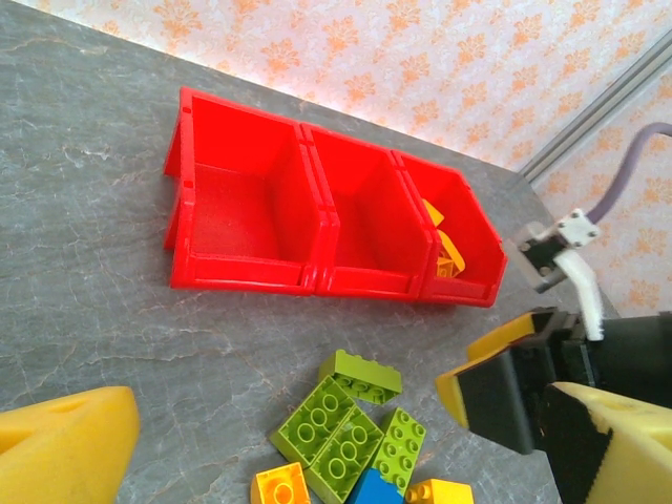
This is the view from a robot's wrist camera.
What is the distance between the camera and the spot at pixel (384, 223)? (in metres) Reply in plain English.
The depth of the spot at pixel (384, 223) is 0.471 m.

how far behind the spot at pixel (259, 100), depth-wise, is the spot at pixel (440, 99)? (in metres) Reply in plain English.
The depth gap between the spot at pixel (259, 100) and the farther spot at pixel (440, 99) is 0.161 m.

Which one is less deep in the scene, the spot at pixel (122, 187) or the spot at pixel (488, 389)? Reply in plain English.
From the camera's viewpoint, the closer of the spot at pixel (122, 187) and the spot at pixel (488, 389) is the spot at pixel (488, 389).

Let me know the depth of the spot at pixel (255, 217). (in metres) Reply in plain English.
The spot at pixel (255, 217) lies at roughly 0.421 m from the camera.

